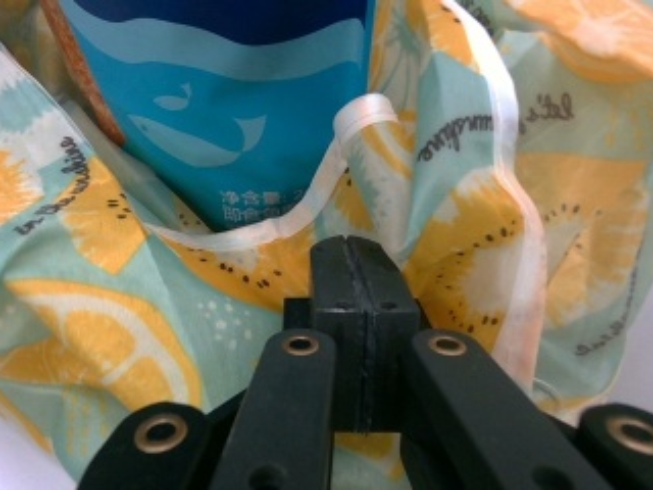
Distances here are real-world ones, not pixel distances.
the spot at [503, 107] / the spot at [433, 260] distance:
1.3 in.
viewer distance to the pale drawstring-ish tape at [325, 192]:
5.0 in.
